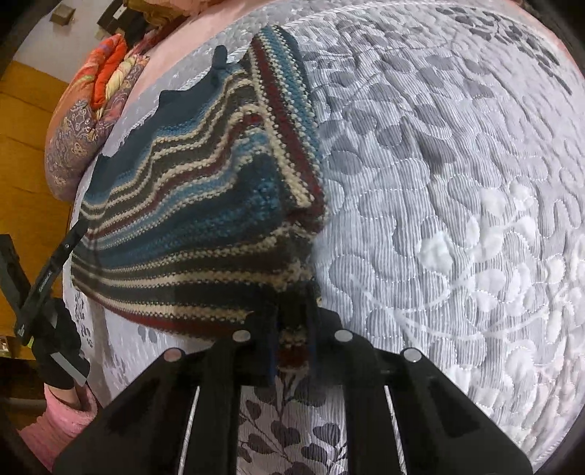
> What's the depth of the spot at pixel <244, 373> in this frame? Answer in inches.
Approximately 2.5 in.
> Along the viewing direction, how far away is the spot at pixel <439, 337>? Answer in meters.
Close to 0.101 m.
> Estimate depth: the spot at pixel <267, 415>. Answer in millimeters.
Looks like 133 mm.
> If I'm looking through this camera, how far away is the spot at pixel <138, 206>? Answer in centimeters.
About 20.2 cm.
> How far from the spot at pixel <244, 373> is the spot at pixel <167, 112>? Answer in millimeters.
About 293 mm.
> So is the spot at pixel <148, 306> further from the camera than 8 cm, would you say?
Yes.
